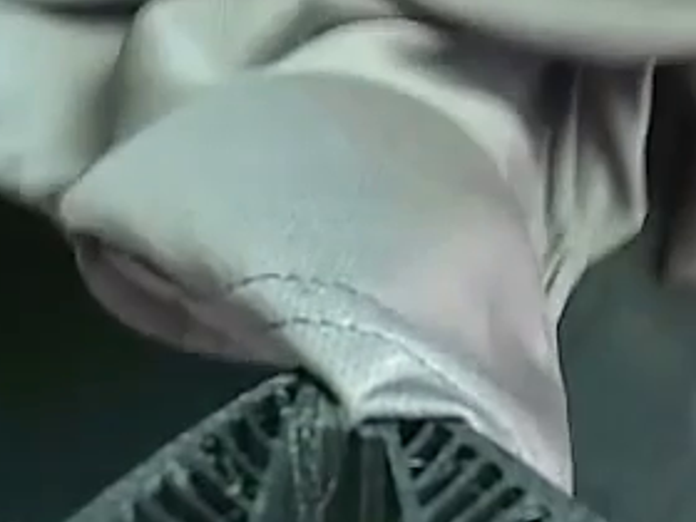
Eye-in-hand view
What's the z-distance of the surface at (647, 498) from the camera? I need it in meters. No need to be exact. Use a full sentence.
Along the camera's viewing axis, the surface at (647, 498) is 0.31 meters out.
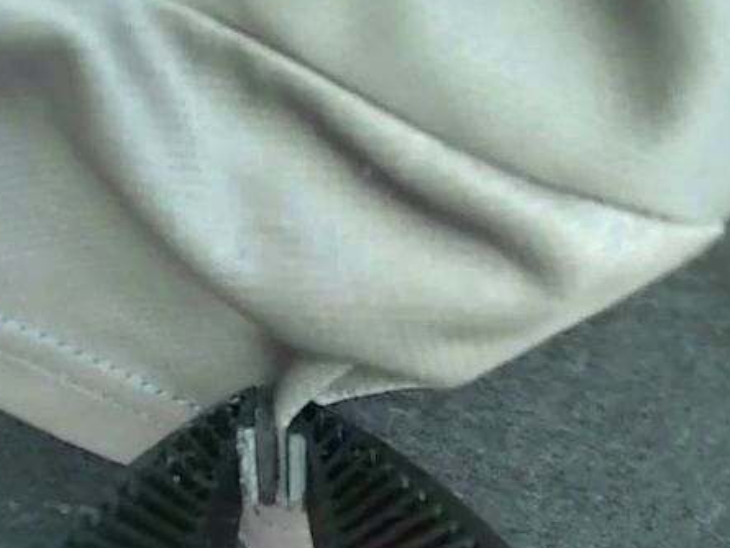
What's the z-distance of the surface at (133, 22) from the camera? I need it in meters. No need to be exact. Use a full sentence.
Along the camera's viewing axis, the surface at (133, 22) is 0.12 meters out.
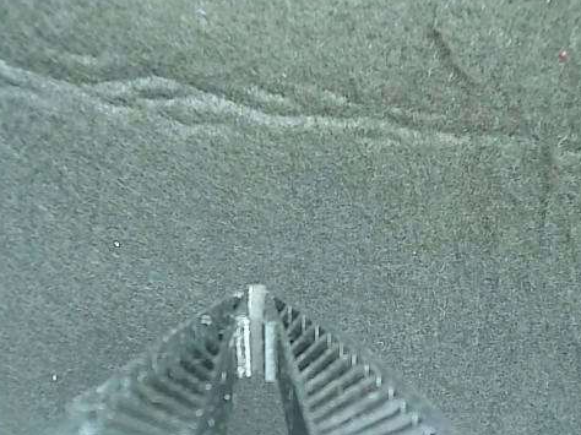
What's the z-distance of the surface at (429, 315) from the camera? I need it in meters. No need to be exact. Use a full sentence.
Along the camera's viewing axis, the surface at (429, 315) is 0.20 meters out.
